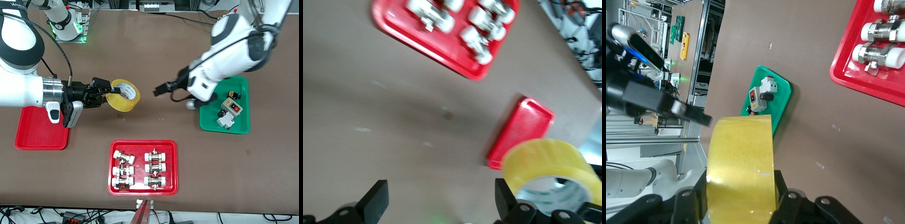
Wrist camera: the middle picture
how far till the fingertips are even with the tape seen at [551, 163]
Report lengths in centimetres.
6.8
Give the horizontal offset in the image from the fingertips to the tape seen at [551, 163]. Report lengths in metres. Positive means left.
-0.135
